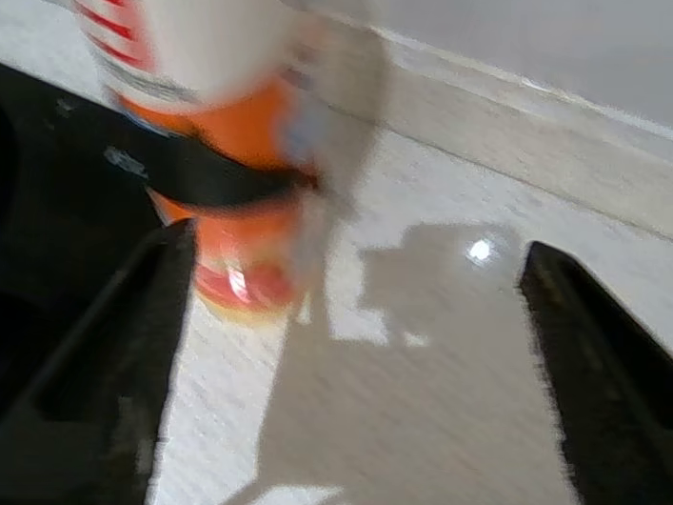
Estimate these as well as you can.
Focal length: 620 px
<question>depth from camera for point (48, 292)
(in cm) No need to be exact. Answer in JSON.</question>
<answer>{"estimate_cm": 25}</answer>
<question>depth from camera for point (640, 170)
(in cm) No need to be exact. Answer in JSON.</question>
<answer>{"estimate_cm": 30}</answer>
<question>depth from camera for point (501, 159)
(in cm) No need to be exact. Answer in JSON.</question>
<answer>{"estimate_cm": 30}</answer>
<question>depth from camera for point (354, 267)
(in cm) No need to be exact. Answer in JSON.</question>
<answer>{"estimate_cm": 27}</answer>
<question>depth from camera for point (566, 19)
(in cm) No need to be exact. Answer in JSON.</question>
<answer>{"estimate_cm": 28}</answer>
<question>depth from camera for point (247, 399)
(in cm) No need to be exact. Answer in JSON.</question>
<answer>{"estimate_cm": 24}</answer>
